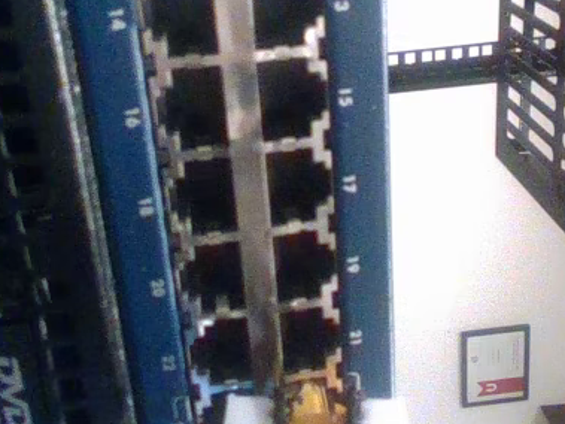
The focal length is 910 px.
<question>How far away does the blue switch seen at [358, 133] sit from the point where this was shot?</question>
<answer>About 137 mm</answer>
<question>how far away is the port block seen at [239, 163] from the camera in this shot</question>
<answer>About 136 mm</answer>
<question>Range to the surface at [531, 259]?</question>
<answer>About 3897 mm</answer>
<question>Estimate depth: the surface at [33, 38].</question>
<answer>About 116 mm</answer>
